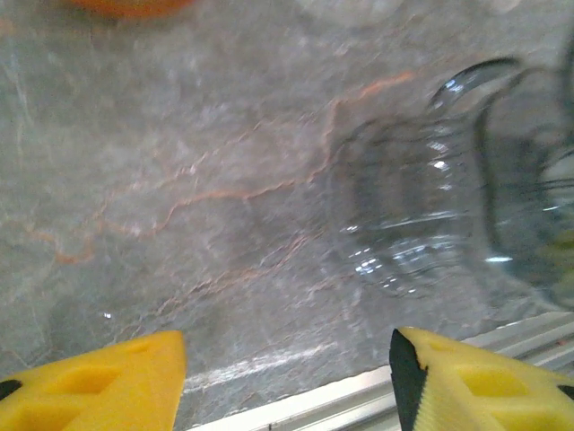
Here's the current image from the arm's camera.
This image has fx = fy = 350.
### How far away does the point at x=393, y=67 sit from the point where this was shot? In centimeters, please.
24.6 cm, roughly.

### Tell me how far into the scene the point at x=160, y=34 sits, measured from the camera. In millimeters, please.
Close to 178 mm.

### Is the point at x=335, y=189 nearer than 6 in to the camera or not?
no

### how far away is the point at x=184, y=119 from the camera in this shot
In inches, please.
7.0 in, roughly.

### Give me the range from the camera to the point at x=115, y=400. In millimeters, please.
That's 60 mm.

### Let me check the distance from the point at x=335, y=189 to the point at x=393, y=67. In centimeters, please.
My estimate is 10.4 cm.

